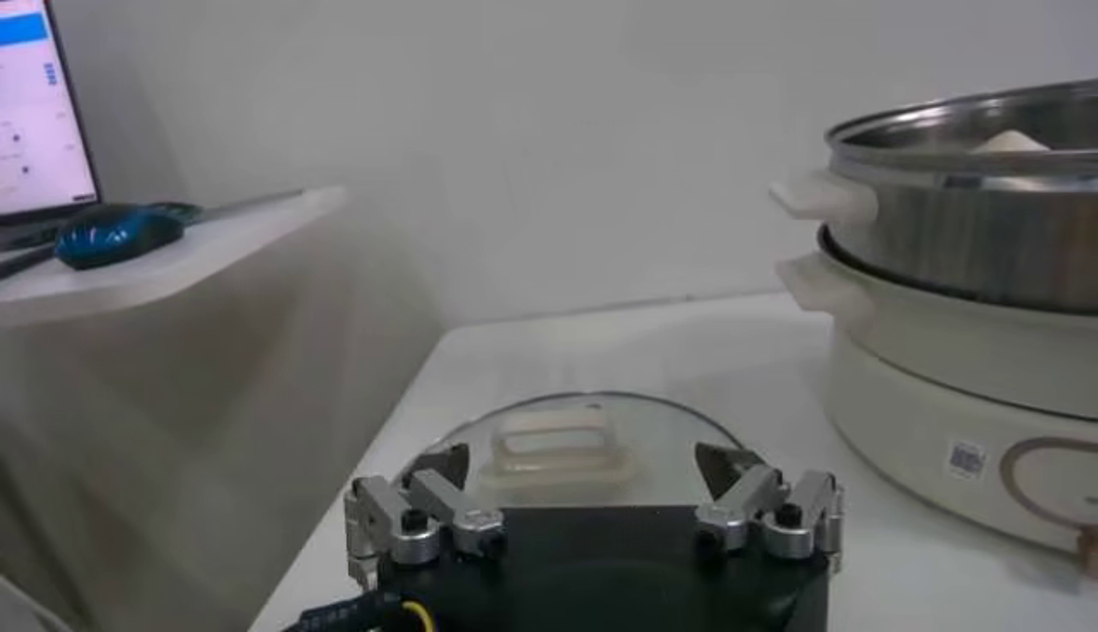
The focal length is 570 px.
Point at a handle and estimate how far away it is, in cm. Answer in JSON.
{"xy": [820, 196], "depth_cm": 32.7}
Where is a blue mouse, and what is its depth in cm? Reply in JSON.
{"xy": [115, 230], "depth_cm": 37.9}
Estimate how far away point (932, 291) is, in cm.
28.9
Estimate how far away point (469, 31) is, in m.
0.62
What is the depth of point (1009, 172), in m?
0.25
